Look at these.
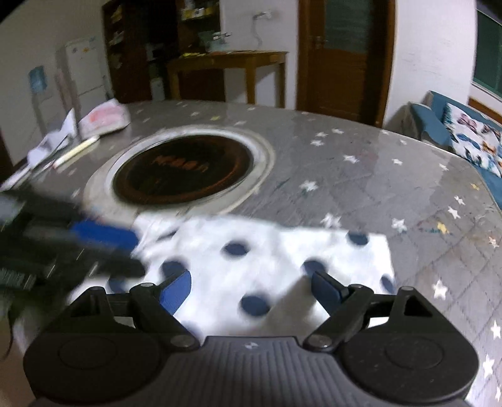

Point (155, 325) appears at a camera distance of 63 mm.
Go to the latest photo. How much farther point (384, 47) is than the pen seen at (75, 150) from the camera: 1011 mm.
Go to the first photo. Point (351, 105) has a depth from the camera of 1992 mm.
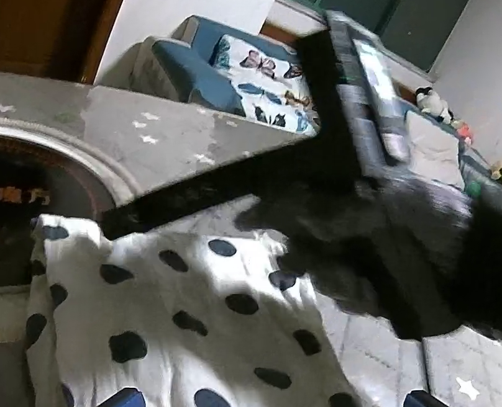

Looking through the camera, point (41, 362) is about 191 mm away.
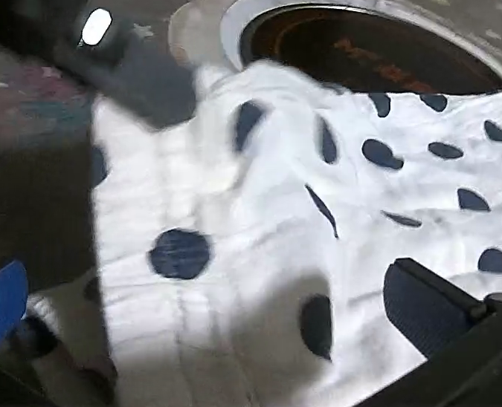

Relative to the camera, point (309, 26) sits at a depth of 431 mm.
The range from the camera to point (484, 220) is 261 mm.
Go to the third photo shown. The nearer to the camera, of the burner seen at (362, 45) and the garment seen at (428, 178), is the garment.
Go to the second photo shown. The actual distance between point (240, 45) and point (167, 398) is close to 2235 mm.
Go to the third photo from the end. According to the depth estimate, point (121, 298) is 79 mm from the camera.
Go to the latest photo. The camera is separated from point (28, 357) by 179 mm.
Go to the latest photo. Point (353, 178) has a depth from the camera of 254 mm.
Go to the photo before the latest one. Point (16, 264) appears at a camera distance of 276 mm.
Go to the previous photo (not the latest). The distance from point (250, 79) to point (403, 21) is 1977 mm.
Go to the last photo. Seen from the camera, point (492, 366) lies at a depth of 73 mm.
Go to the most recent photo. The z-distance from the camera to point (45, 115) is 276 mm.
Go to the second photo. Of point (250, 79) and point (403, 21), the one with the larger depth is point (403, 21).
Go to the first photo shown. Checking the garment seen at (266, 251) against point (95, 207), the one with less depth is the garment seen at (266, 251).
